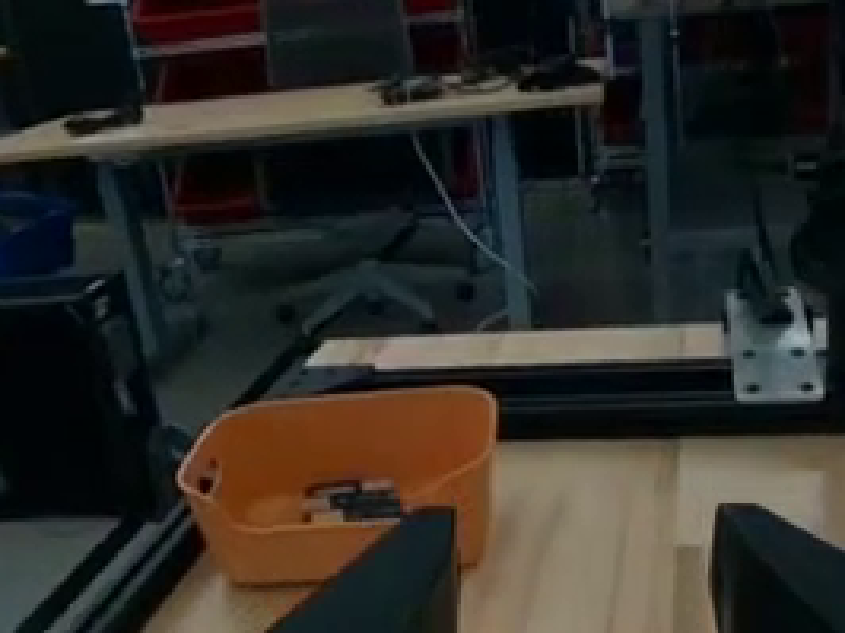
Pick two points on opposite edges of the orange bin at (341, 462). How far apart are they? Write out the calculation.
Actual span ≈ 14.6 cm
Opposite edges: (188, 506), (494, 469)
Span in pixels = √((494 − 188)² + (506 − 469)²) = 308 px
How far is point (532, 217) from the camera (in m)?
3.889
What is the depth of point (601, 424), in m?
0.615
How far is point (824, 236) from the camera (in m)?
0.565
